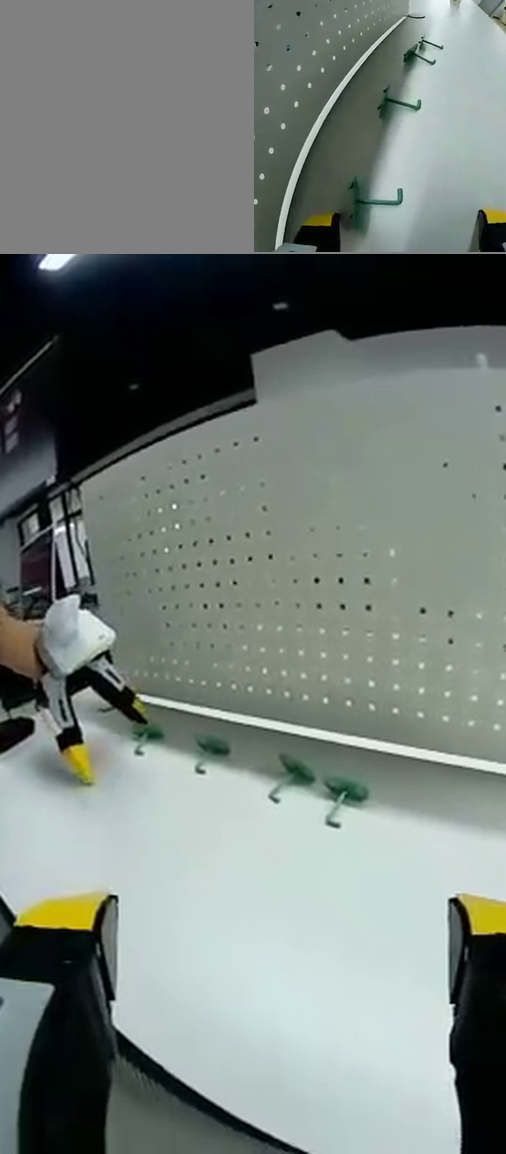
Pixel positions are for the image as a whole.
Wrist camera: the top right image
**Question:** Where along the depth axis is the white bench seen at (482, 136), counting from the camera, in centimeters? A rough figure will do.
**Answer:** About 13cm.

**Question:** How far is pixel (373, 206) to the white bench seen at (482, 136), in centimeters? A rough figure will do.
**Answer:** About 14cm.

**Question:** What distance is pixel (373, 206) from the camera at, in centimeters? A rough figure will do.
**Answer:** About 12cm.

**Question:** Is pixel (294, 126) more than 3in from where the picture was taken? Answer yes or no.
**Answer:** Yes.

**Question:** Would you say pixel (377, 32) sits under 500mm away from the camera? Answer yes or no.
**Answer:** Yes.

